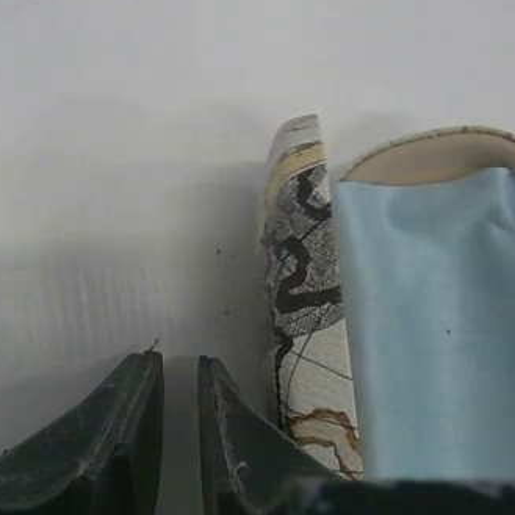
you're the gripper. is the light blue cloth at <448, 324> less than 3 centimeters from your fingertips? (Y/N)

N

